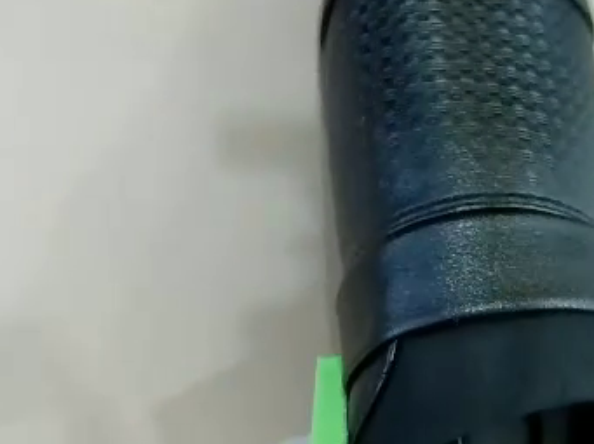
depth of point (457, 375): 0.11 meters.
depth of the pointed dress shoe near (462, 131): 0.13 meters.
the pointed dress shoe near (462, 131) to point (537, 331) straight line: 0.04 meters.
camera-to-point (216, 349) distance: 0.20 meters.
distance point (72, 122) to point (216, 349): 0.09 meters.
depth of point (72, 122): 0.19 meters.
